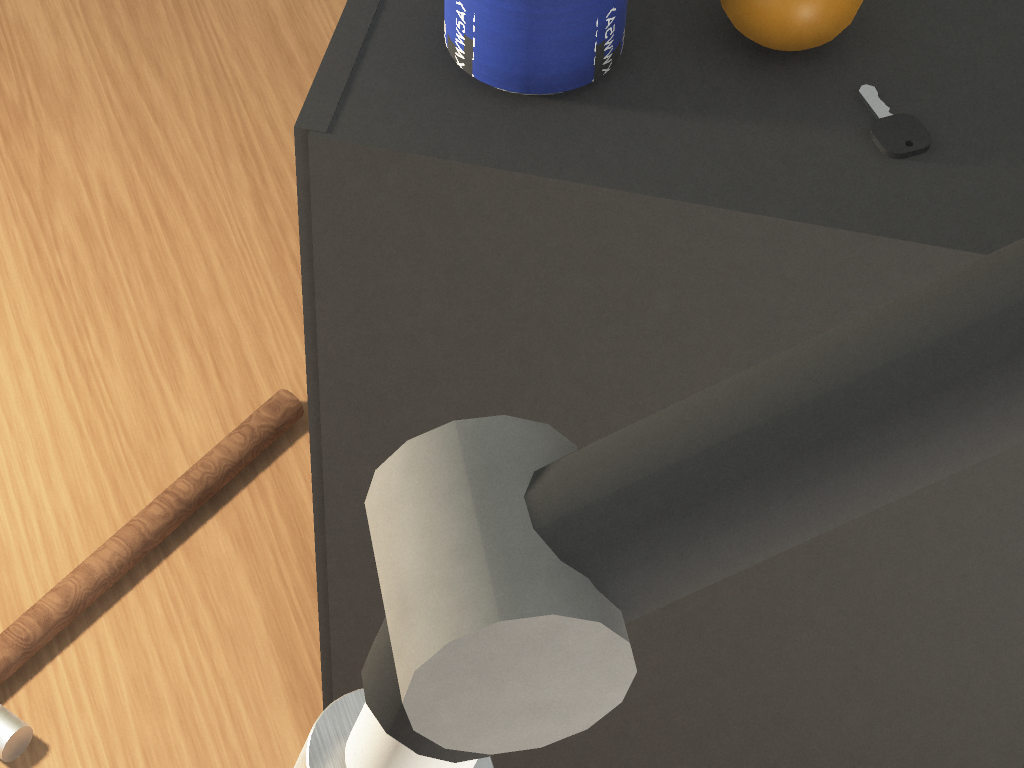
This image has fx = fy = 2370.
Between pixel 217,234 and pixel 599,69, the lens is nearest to pixel 599,69.
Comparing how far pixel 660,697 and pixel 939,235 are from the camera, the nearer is pixel 939,235.
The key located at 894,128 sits 111 centimetres from the camera.
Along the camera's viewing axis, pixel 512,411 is 121 centimetres out.
